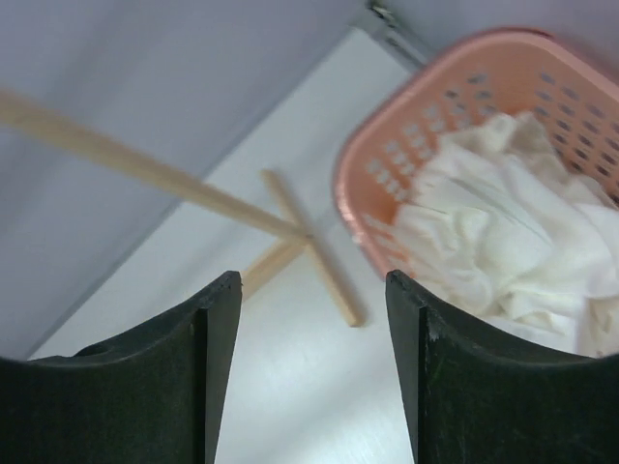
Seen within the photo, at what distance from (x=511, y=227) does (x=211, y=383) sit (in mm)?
288

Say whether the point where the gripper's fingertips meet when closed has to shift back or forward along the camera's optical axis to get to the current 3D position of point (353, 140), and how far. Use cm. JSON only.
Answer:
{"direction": "forward", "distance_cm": 16.7}

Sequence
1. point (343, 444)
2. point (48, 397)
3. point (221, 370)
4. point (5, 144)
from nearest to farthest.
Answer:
point (48, 397) → point (221, 370) → point (343, 444) → point (5, 144)

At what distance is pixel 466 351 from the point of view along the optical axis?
7.2 cm

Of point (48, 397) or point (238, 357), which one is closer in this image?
point (48, 397)

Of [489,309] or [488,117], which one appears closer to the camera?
[489,309]

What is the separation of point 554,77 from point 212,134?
0.51 meters

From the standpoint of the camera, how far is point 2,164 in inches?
20.33

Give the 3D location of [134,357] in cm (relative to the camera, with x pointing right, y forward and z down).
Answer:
(-3.2, 6.6, 2.1)

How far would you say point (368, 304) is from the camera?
46.0cm

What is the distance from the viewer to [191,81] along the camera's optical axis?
21.76 inches

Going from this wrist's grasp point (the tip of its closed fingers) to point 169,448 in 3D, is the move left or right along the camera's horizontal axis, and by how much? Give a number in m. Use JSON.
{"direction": "left", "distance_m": 0.030}

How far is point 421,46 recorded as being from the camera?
530 millimetres

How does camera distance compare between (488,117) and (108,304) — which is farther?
(108,304)

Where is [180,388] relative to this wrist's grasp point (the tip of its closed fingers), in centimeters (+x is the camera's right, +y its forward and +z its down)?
(-2.9, -6.5, 1.8)

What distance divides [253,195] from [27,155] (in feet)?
1.04

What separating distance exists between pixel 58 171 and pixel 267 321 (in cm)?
38.5

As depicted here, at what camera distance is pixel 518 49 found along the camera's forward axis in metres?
0.28

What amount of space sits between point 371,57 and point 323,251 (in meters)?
0.29

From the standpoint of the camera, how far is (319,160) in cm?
54.9

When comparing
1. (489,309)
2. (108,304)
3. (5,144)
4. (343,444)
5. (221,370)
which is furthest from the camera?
(108,304)

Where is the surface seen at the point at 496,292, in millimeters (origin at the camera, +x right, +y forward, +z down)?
(151, 315, 46)

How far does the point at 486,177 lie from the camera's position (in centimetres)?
32.7

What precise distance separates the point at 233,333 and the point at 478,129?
12.11 inches

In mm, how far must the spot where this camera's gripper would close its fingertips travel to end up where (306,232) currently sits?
361

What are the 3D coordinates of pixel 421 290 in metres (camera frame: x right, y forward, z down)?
(0.033, 0.119, 0.017)

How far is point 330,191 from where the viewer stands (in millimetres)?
527
